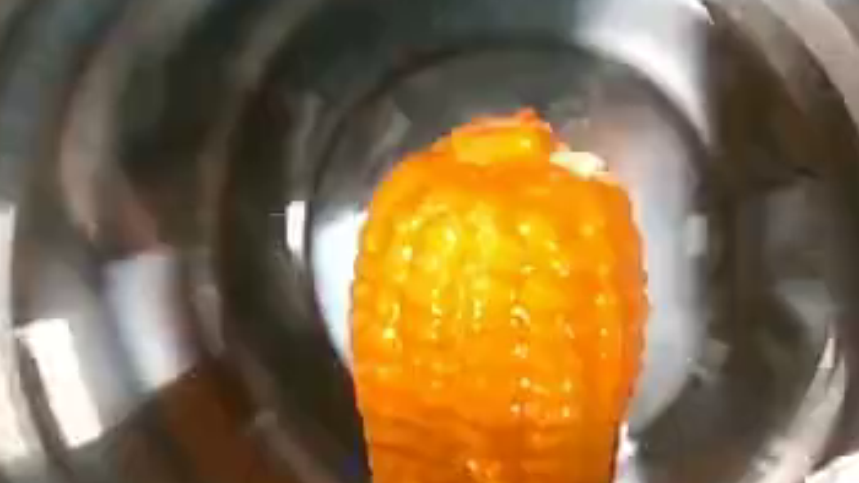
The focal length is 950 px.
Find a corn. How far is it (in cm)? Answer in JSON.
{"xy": [494, 327], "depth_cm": 12.6}
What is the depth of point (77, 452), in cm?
28.8
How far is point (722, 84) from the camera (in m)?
0.27
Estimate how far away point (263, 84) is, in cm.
28.0
